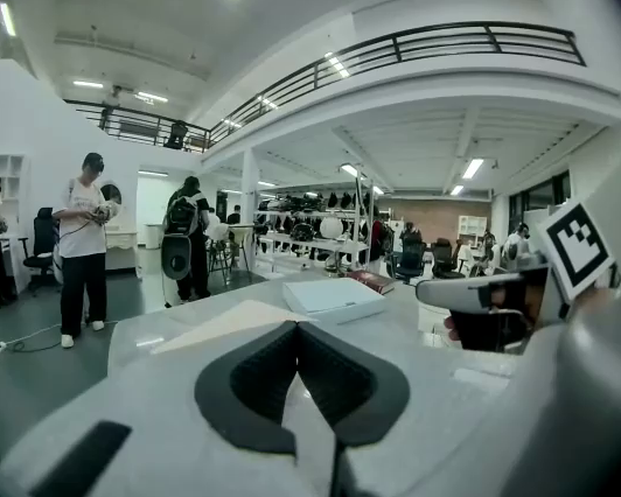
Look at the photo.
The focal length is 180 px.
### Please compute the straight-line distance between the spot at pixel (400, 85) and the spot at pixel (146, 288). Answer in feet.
Approx. 13.2 ft

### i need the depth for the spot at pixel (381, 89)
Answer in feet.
Approx. 4.8 ft

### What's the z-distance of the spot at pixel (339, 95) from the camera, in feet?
Approx. 5.6 ft

